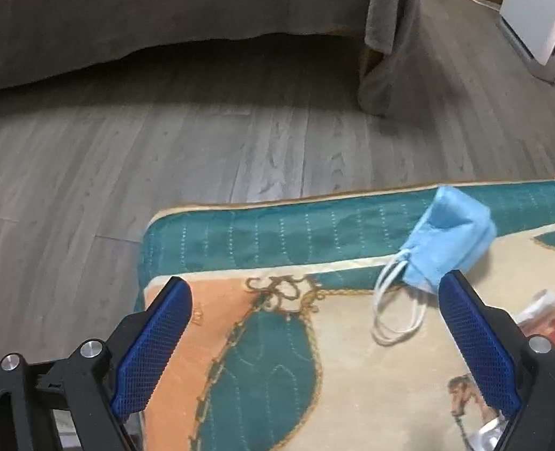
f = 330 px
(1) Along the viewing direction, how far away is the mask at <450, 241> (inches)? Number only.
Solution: 8.2
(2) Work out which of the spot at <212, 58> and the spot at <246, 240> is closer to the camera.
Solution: spot at <246, 240>
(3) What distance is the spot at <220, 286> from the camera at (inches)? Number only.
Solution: 9.0
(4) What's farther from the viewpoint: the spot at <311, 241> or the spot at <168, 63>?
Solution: spot at <168, 63>
